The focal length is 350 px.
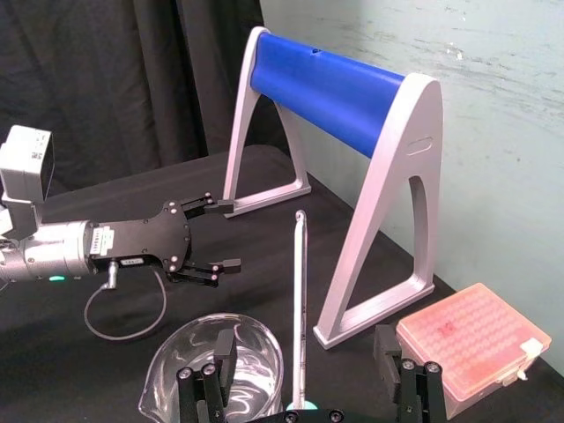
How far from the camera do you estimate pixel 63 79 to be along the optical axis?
103.1 cm

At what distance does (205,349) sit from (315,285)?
199mm

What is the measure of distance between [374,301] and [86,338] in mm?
341

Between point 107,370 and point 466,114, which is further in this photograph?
point 466,114

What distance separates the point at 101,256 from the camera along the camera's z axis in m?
0.34

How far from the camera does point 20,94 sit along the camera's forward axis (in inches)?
40.72

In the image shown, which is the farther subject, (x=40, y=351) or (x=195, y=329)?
(x=40, y=351)

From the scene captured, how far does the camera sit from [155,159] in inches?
44.07

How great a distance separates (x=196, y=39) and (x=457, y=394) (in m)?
0.86

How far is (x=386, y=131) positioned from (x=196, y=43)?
28.15 inches

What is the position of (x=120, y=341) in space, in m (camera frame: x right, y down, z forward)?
(-0.190, 0.143, 0.397)

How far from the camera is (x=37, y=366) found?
0.38 meters

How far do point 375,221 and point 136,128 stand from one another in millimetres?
975

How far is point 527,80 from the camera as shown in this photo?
526 millimetres

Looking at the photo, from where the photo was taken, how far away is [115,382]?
358mm

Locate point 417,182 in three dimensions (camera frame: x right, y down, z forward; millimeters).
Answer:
(119, -31, 314)

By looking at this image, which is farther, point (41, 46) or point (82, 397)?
point (41, 46)

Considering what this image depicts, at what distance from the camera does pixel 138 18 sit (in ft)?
2.84

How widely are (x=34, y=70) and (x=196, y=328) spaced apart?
3.655ft

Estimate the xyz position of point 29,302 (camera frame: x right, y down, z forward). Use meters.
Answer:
(-0.333, 0.112, 0.448)

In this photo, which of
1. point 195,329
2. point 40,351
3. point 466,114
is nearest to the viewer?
point 195,329

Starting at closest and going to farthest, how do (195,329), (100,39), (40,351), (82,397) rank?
1. (195,329)
2. (82,397)
3. (40,351)
4. (100,39)

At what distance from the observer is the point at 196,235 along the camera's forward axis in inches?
21.59
